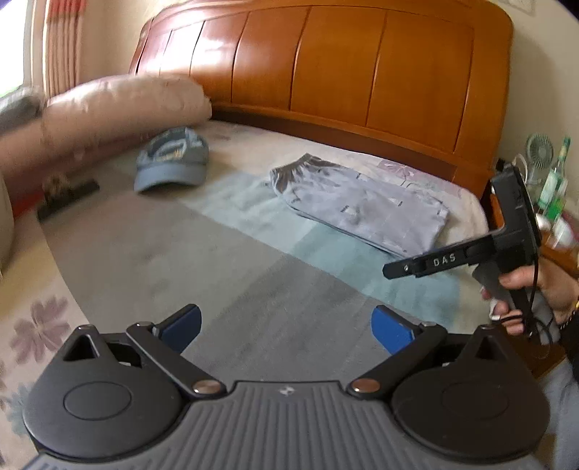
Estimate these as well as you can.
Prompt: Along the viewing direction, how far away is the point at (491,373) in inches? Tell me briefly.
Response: Approximately 2.2 inches.

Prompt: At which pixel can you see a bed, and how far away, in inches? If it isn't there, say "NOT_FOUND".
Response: (253,289), 11.9 inches

